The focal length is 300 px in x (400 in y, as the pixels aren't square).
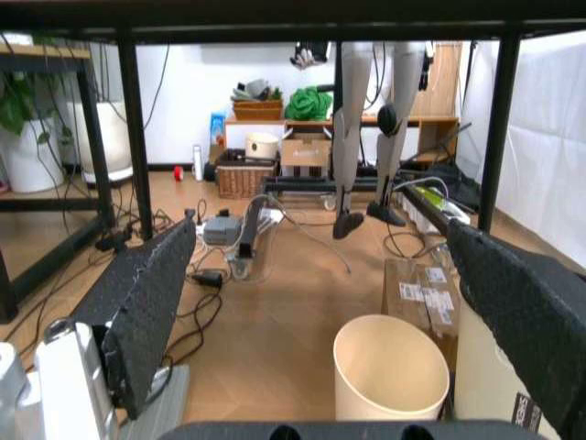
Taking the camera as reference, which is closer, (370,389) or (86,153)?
(370,389)

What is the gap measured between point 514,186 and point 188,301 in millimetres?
1788

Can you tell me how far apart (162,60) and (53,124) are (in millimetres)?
921

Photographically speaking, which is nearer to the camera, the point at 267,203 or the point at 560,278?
the point at 560,278

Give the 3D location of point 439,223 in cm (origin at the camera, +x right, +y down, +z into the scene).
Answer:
(73.2, 0.5, 146.0)

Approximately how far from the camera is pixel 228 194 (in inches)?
84.21

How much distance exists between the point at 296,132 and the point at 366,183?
64.7cm

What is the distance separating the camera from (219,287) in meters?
1.286

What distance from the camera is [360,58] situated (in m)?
1.007

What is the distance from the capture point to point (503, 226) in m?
1.700

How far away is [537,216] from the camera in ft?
4.984

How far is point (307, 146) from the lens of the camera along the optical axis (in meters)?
2.056

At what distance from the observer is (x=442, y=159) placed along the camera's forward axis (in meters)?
2.264

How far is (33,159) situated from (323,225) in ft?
7.219

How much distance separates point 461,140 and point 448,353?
1.847 meters

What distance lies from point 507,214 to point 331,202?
3.478 feet

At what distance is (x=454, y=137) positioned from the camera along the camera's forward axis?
226.6 centimetres

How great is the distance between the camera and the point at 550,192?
4.713 feet

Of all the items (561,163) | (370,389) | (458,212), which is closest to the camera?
(370,389)

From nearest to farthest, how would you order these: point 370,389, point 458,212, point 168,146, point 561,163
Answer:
point 370,389, point 561,163, point 458,212, point 168,146

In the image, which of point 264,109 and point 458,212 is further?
point 264,109

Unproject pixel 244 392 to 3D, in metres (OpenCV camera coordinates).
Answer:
(-0.139, 0.377, 0.867)

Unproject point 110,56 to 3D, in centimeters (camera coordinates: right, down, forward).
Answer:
(-152.4, -103.7, 244.4)
